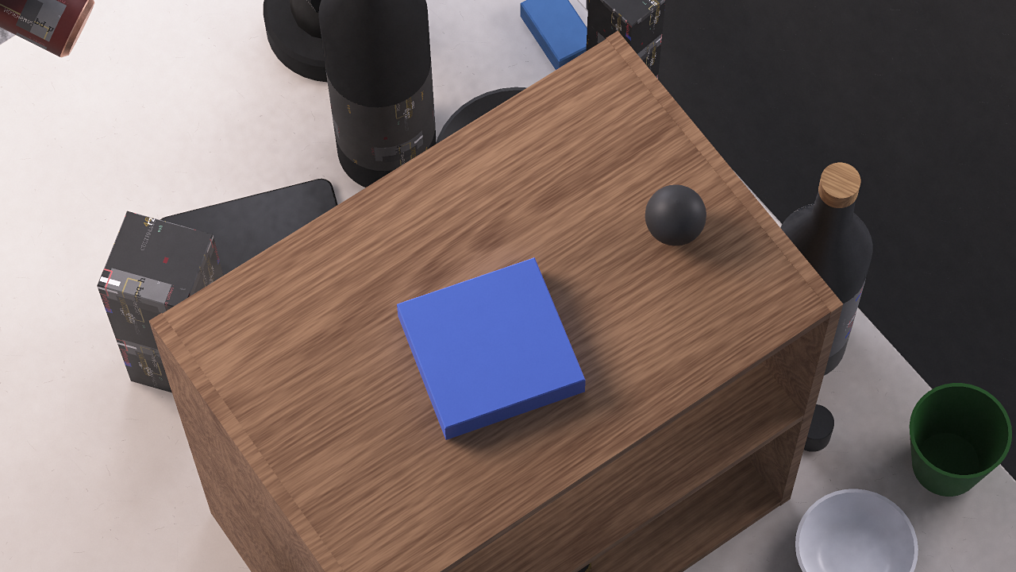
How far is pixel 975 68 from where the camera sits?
7.909 feet

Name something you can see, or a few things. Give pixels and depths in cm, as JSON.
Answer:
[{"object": "cup", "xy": [957, 438], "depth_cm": 220.1}, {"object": "ball", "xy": [675, 215], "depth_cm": 180.6}]

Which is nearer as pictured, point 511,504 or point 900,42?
point 511,504

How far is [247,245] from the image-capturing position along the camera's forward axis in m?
2.274

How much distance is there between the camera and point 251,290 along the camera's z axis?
182.9cm

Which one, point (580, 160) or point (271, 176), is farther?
point (271, 176)

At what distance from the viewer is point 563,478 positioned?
1.770 m

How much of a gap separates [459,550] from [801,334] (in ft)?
0.935

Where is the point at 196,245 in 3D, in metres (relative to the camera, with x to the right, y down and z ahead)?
(-0.245, -0.032, 2.065)

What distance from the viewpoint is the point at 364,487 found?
176.8 cm

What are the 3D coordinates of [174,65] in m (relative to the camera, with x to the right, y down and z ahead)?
(-0.300, -0.198, 2.357)

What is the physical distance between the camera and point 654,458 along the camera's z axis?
1.981 metres

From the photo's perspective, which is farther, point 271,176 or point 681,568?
point 271,176

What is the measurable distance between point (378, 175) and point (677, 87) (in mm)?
864

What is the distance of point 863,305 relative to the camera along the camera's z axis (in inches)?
117.53

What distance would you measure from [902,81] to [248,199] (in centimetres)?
67.7

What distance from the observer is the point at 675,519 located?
216.5 cm

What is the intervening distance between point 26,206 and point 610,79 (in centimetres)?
64.4
